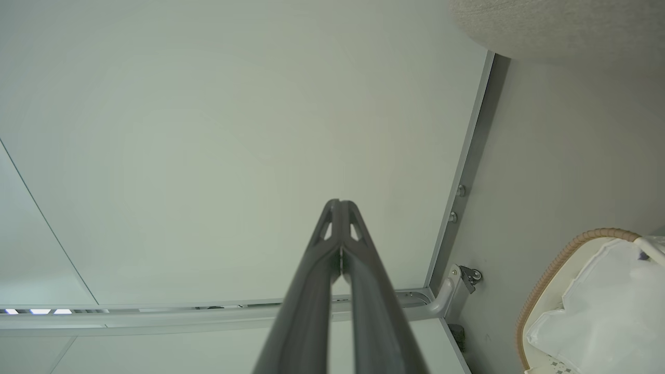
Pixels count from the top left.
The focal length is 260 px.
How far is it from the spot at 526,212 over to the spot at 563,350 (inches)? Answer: 11.4 inches
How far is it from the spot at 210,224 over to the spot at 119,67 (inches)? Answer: 17.1 inches
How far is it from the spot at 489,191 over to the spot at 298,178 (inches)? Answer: 20.8 inches
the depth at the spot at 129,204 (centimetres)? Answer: 67.6 centimetres
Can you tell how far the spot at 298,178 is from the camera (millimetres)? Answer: 698 millimetres
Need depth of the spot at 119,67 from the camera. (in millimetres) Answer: 527 millimetres
